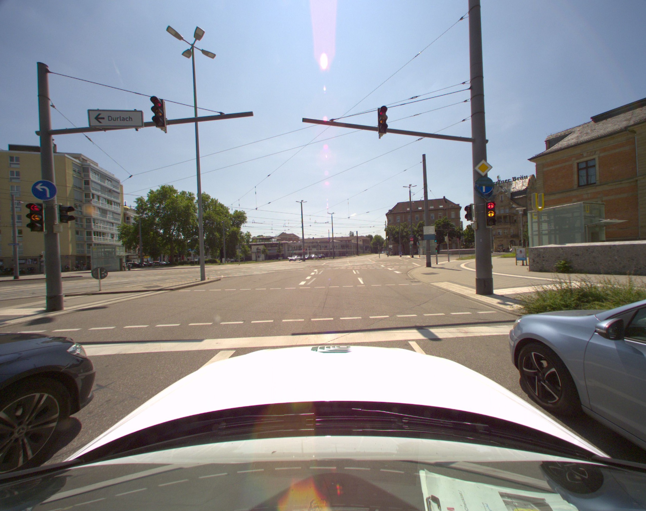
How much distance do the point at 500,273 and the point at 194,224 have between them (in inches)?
2499

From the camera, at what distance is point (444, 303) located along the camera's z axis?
7340 mm

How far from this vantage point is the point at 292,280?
15.0 meters

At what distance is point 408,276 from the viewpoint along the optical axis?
52.1ft

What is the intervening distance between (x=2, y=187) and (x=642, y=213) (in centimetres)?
9027

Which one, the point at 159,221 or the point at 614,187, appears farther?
the point at 159,221

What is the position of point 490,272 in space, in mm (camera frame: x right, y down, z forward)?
(9766, 1059, 14476)

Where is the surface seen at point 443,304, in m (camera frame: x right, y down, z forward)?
(3.44, 1.46, 7.18)

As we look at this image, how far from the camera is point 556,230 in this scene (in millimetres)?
18536

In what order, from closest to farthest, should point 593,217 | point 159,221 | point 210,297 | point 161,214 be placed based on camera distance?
point 210,297, point 593,217, point 161,214, point 159,221

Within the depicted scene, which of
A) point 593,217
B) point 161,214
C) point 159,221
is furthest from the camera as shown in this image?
point 159,221

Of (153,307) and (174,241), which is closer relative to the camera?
(153,307)

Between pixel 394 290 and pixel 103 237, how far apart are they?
7174 centimetres

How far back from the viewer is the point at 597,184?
892 inches

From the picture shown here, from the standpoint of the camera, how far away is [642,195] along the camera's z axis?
19.9 metres

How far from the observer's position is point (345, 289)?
1084 cm

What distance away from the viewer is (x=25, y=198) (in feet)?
150

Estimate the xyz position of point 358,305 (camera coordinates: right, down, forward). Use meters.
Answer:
(0.92, 1.51, 7.15)

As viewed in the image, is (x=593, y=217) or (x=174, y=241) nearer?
(x=593, y=217)

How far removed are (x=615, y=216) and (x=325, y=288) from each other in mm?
28602

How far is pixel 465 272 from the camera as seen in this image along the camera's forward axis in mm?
15257

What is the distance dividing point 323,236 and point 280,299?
48202mm

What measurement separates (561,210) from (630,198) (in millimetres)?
9273
